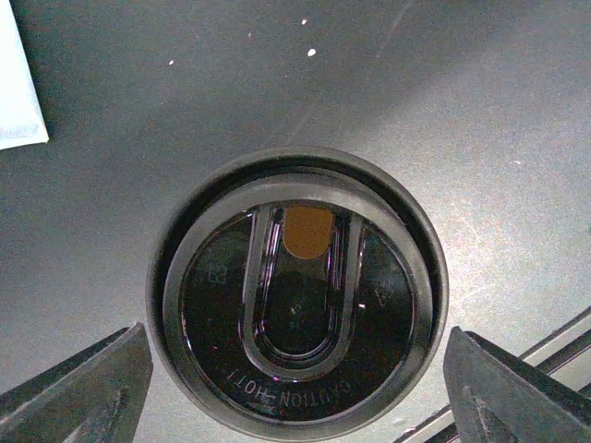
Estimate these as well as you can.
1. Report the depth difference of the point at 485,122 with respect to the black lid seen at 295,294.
About 4.5 inches
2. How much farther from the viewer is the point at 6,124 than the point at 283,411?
About 4.1 inches
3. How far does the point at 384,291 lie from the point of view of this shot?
About 3.7 inches
